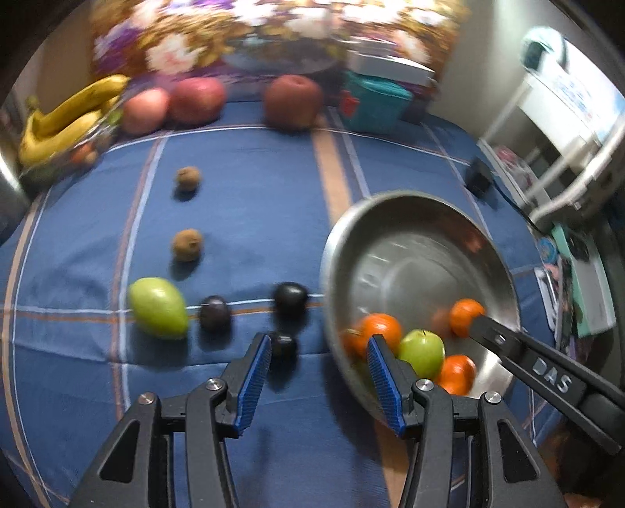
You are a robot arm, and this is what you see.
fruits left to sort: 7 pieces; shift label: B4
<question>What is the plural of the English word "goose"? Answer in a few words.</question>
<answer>Geese</answer>
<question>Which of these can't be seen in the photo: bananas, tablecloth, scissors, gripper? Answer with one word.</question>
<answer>Scissors</answer>
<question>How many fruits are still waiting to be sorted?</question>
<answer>7 pieces</answer>
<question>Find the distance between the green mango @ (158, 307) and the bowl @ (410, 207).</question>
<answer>23.8 centimeters</answer>
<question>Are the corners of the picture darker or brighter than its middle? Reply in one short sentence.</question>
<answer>The corners are darker than the middle.</answer>
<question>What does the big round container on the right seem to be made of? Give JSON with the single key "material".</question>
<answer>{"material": "metal"}</answer>
